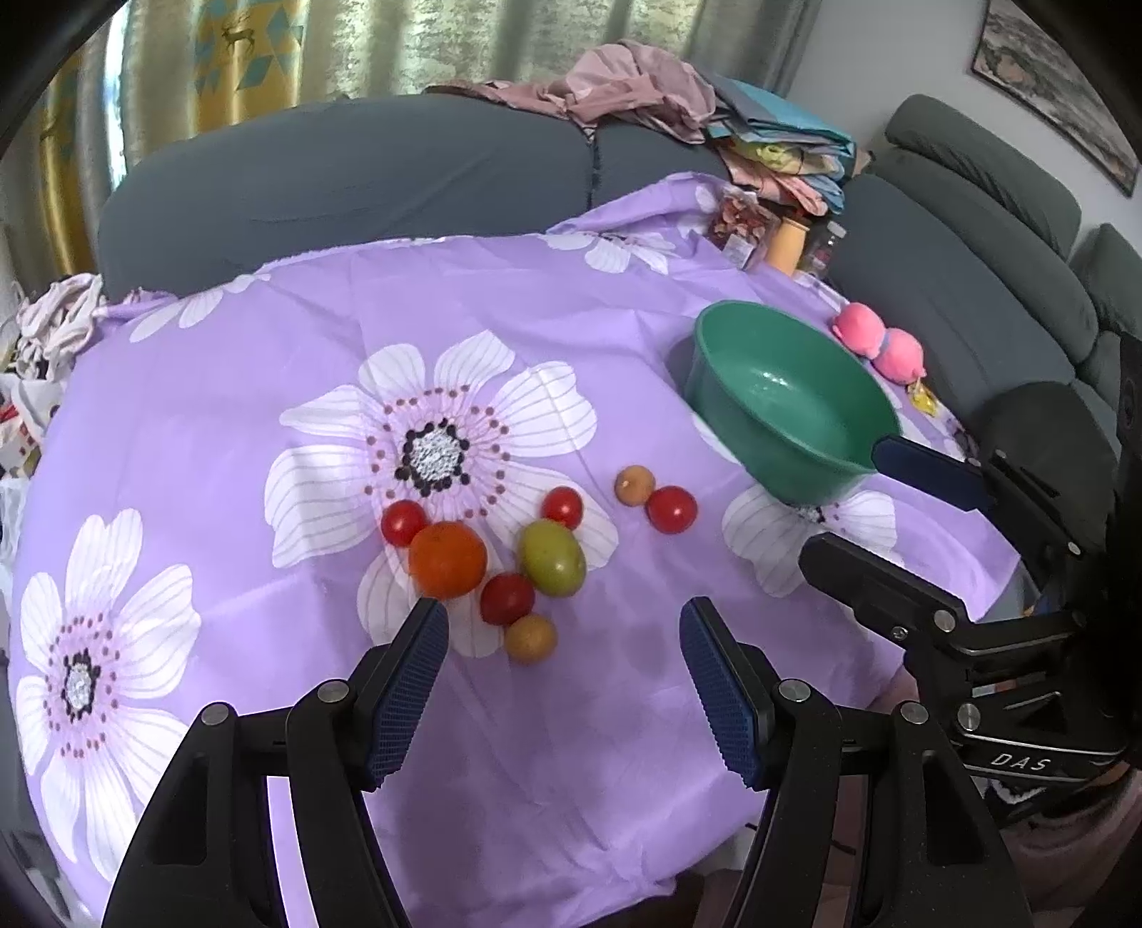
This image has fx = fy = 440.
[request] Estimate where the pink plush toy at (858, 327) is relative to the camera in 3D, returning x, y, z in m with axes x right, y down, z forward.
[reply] [0.455, -0.256, 0.548]
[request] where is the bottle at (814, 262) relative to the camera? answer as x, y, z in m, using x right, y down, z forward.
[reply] [0.487, -0.452, 0.688]
